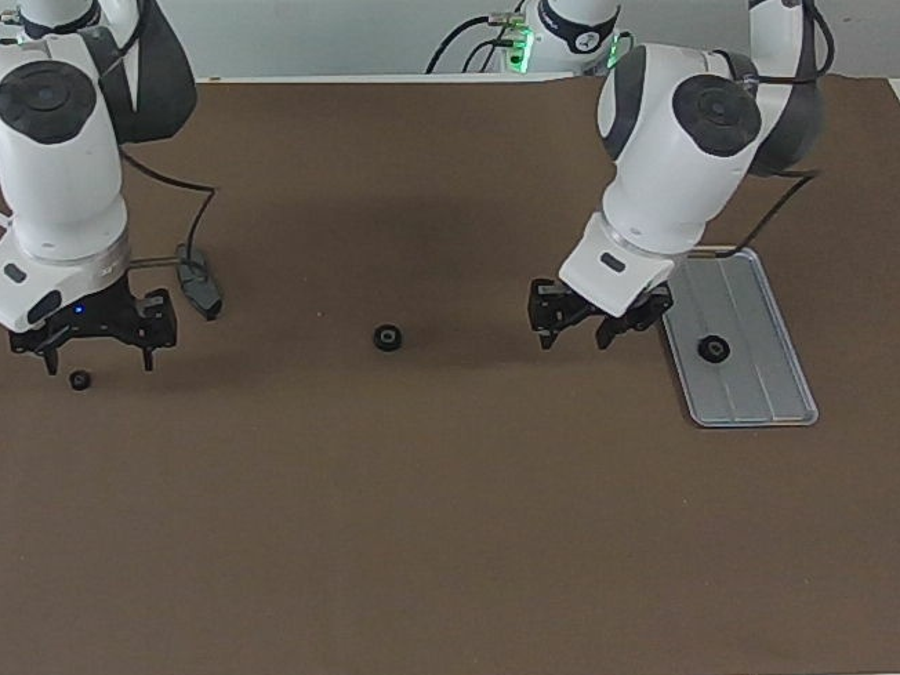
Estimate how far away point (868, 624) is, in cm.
82.1
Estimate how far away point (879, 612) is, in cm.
82.8
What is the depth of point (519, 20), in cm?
142.8
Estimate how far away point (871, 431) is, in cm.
94.0
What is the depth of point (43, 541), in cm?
84.9
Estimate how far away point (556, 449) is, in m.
0.918
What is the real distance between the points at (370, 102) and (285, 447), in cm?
53.3
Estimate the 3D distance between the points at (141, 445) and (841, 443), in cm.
76.4
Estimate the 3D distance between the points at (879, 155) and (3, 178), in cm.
115.5
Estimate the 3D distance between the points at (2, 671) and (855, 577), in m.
0.831
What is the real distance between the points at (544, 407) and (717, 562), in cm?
22.3
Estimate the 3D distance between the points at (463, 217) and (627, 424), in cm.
32.6
